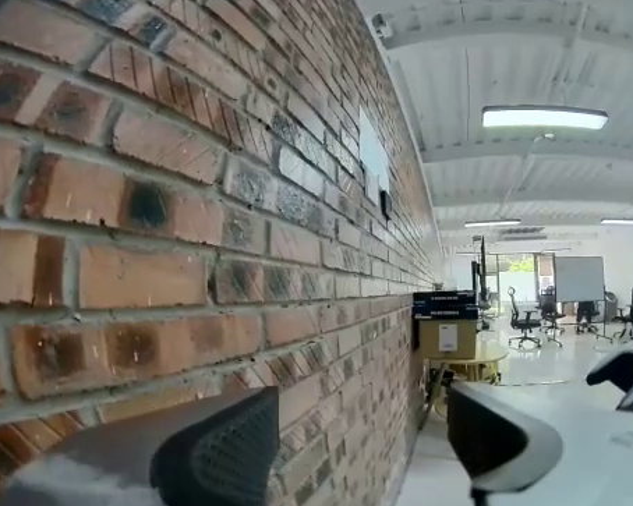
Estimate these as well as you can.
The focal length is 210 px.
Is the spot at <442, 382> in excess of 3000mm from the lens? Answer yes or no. no
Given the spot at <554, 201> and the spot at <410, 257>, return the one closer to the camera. spot at <410, 257>
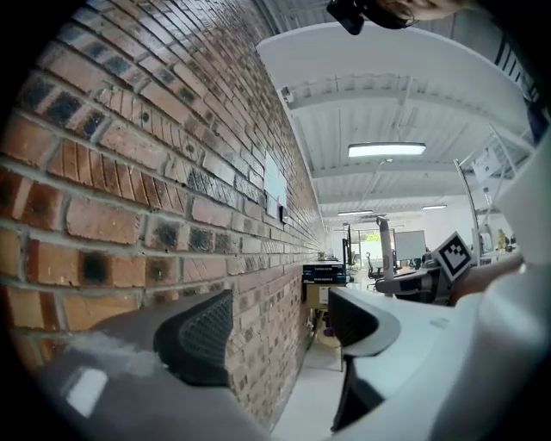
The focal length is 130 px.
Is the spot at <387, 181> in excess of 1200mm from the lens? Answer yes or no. yes
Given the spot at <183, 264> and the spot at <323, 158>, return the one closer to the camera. spot at <183, 264>
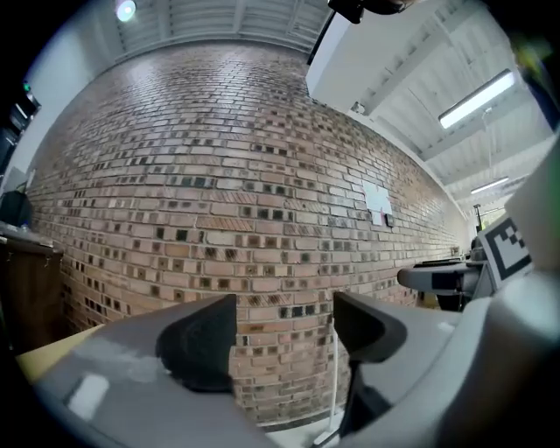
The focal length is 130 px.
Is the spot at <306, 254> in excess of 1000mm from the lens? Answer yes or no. no
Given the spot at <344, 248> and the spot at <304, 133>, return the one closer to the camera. spot at <344, 248>
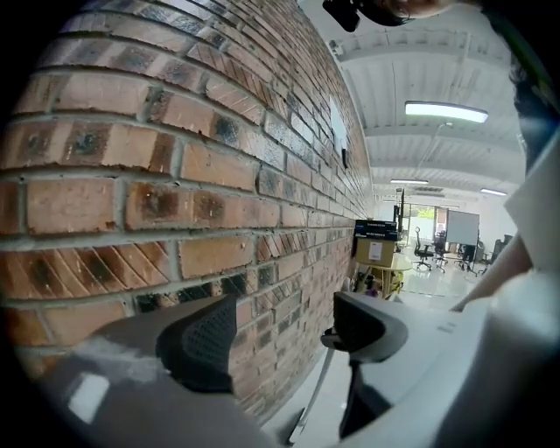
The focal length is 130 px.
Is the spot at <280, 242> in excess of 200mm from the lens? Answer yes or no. yes
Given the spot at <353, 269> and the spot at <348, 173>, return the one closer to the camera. spot at <348, 173>
